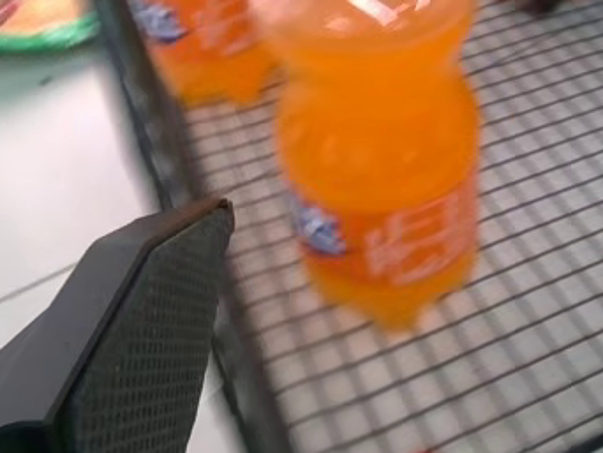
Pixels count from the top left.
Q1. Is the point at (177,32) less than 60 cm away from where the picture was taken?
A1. Yes.

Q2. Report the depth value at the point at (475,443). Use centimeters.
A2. 21.0 cm or so.

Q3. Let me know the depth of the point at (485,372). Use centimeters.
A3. The point at (485,372) sits about 22.5 cm away.

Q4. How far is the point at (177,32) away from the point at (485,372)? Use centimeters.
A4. I'd say 19.3 cm.

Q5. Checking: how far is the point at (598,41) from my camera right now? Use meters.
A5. Roughly 0.325 m.

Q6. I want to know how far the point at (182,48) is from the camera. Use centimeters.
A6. The point at (182,48) sits about 31.4 cm away.

